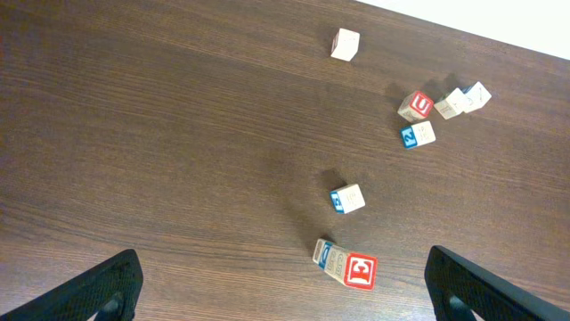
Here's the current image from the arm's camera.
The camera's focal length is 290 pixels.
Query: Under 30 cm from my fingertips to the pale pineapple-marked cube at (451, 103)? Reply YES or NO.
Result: NO
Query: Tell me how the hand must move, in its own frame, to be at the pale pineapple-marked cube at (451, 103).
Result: 24.5 cm right; 3.9 cm down; 34.7 cm forward
